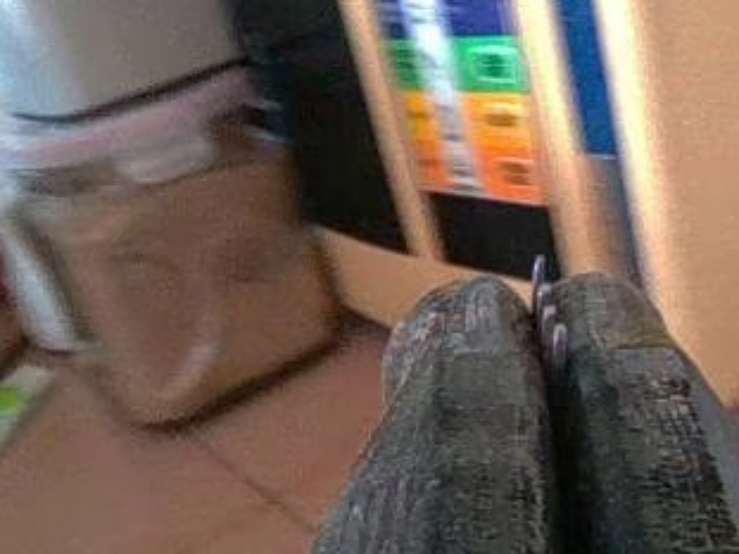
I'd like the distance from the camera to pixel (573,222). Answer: 0.315 m
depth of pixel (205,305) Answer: 0.437 m
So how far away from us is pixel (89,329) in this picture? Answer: 0.442 m
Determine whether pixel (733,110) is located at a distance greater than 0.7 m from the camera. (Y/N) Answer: N
